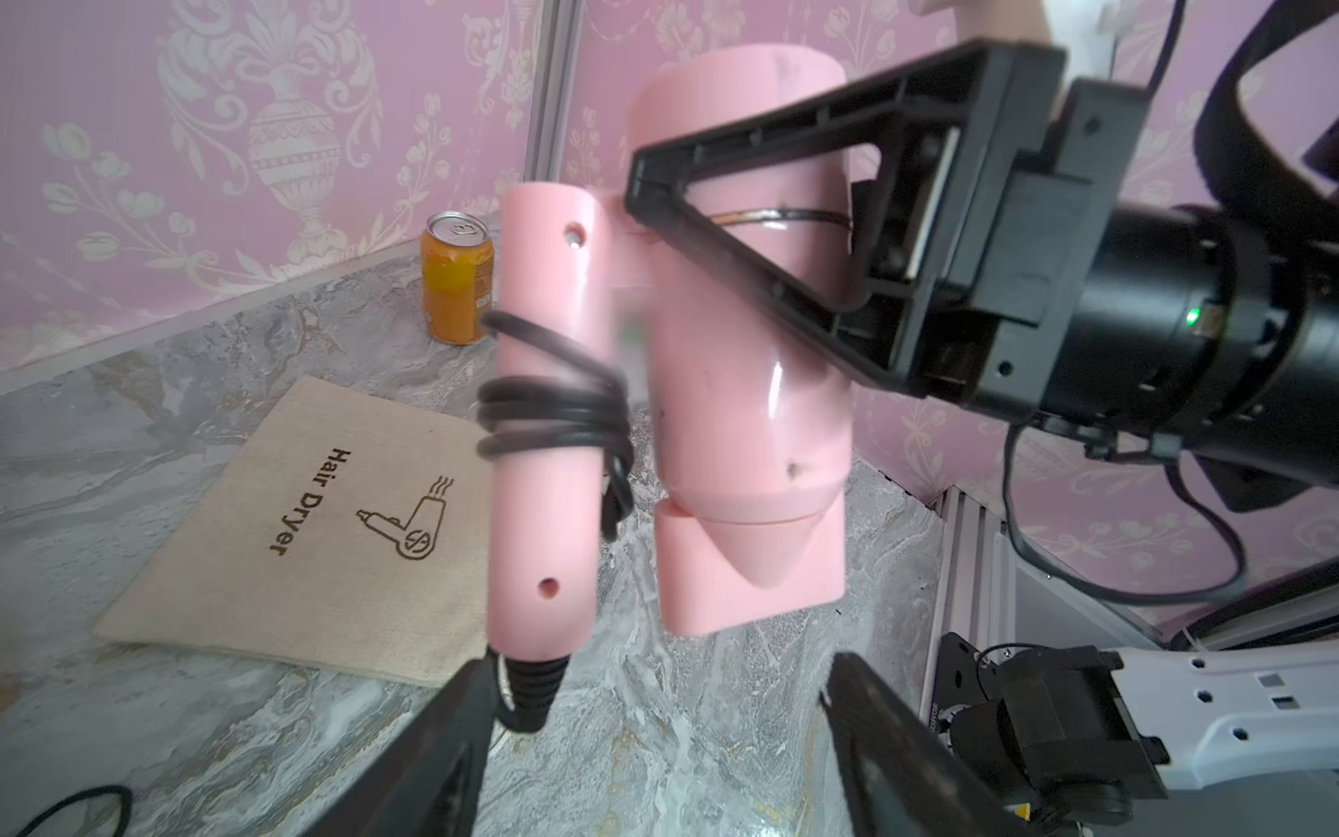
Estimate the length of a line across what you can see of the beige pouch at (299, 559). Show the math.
Physical size ≈ 21.9 cm
Edges: (285, 662), (326, 382)
Size in the image = √((326 - 285)² + (662 - 382)²) = 283 px
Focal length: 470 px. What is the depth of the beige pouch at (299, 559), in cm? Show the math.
Depth = focal length · physical size / size in the image = 470 · 21.9 / 283 = 36.4 cm
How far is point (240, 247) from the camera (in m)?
0.453
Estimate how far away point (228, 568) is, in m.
0.317
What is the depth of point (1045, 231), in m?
0.094
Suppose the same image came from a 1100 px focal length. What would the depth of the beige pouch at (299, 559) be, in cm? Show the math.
Depth = focal length · physical size / size in the image = 1100 · 21.9 / 283 = 85.1 cm
